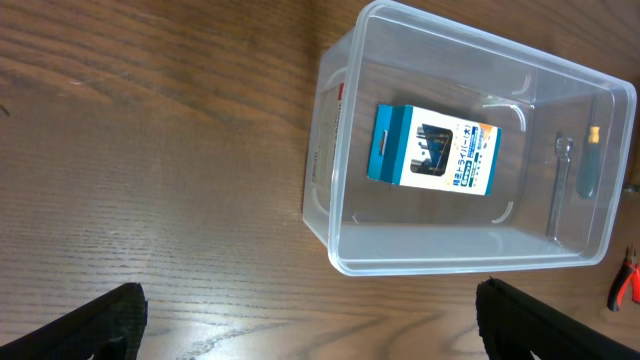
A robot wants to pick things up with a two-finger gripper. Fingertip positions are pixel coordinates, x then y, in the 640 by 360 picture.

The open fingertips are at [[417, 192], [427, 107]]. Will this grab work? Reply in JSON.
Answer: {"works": true}

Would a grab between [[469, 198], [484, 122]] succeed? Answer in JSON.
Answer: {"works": false, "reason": "off_balance"}

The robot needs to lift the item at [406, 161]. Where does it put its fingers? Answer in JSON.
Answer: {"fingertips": [[424, 194], [438, 110]]}

